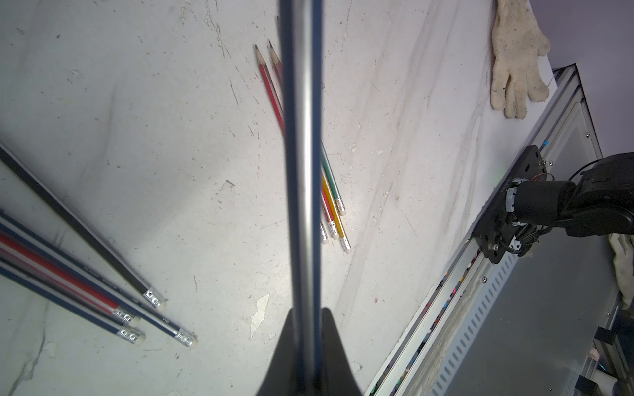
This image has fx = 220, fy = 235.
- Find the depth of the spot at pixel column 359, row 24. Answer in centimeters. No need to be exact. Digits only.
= 24
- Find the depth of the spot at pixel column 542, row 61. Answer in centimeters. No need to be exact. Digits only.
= 39
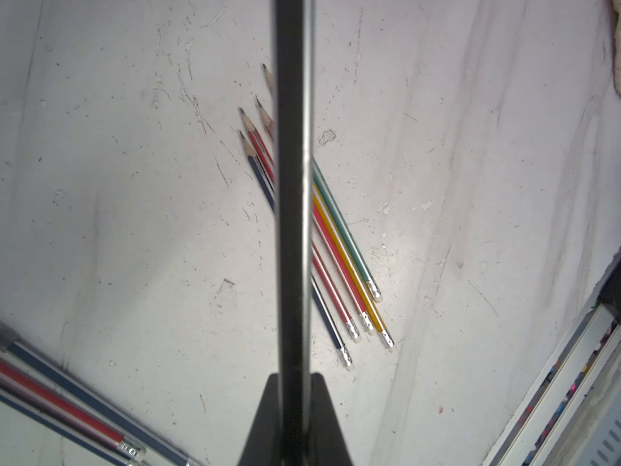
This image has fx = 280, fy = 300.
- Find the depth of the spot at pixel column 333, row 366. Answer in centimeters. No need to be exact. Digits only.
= 22
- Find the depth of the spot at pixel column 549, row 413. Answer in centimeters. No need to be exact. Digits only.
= 28
